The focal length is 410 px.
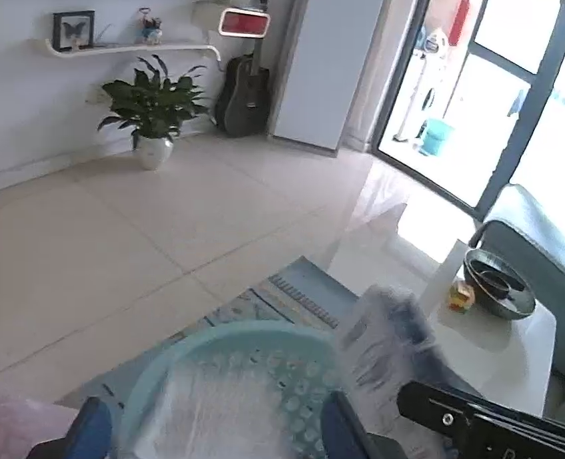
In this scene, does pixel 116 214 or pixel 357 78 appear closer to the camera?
pixel 116 214

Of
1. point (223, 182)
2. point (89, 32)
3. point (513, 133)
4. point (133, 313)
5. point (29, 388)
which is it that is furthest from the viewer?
point (513, 133)

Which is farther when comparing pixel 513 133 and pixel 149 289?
pixel 513 133

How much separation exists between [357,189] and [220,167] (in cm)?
80.3

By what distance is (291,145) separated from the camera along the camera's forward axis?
8.648 ft

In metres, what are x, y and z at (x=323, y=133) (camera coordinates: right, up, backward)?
(0.280, 0.631, -2.657)

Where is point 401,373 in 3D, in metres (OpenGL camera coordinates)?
(0.070, -0.079, -0.218)

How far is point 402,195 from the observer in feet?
8.415

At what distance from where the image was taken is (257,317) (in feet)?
2.486

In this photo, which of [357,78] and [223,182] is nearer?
[223,182]

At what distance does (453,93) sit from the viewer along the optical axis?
3709 millimetres

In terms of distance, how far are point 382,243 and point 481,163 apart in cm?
270.9

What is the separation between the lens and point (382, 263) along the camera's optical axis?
1.049 metres

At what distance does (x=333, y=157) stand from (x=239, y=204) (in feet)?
3.525

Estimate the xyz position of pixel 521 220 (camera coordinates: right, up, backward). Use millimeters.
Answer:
(1099, 87, -1664)

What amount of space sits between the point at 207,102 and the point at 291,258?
1.198 metres

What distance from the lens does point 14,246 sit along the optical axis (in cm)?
123.5

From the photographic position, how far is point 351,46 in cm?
233.3

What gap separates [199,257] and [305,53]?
1.540 m

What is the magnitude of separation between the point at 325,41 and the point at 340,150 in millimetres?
814

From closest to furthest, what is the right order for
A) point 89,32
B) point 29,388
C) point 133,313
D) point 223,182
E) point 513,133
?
point 29,388 → point 133,313 → point 89,32 → point 223,182 → point 513,133

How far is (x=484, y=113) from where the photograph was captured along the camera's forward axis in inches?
138.09

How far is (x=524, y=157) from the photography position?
246.2cm
